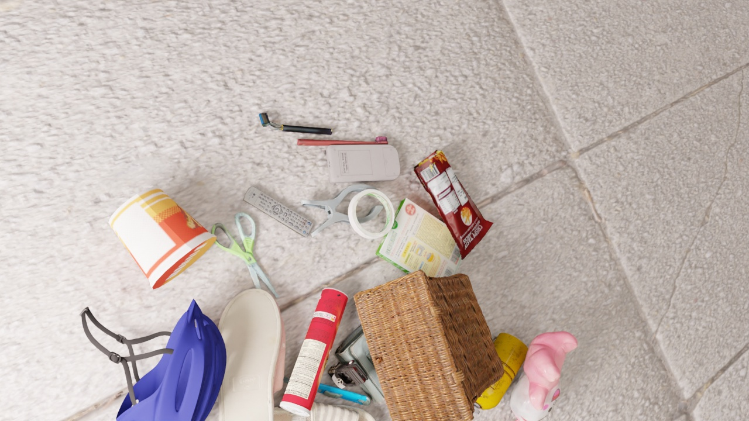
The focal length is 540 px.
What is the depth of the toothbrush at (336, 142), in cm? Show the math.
Edge pixels: (297, 143), (387, 139)
True size across the line of sight ≈ 17.9 cm
Size in pixels = √((387 - 297)² + (143 - 139)²) = 90 px
Distance = focal length · true size / size in pixels = 540 · 17.9 / 90 = 107.4 cm
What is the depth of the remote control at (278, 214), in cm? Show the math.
Edge pixels: (246, 192), (310, 230)
True size across the line of sight ≈ 13.7 cm
Size in pixels = √((310 - 246)² + (230 - 192)²) = 74 px
Distance = focal length · true size / size in pixels = 540 · 13.7 / 74 = 100.0 cm
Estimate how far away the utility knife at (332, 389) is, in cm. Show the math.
Edge pixels: (284, 379), (370, 401)
True size across the line of sight ≈ 15.9 cm
Size in pixels = √((370 - 284)² + (401 - 379)²) = 89 px
Distance = focal length · true size / size in pixels = 540 · 15.9 / 89 = 96.5 cm
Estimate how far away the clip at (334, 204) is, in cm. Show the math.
Edge pixels: (312, 232), (383, 209)
True size across the line of sight ≈ 14.2 cm
Size in pixels = √((383 - 312)² + (232 - 209)²) = 75 px
Distance = focal length · true size / size in pixels = 540 · 14.2 / 75 = 102.2 cm
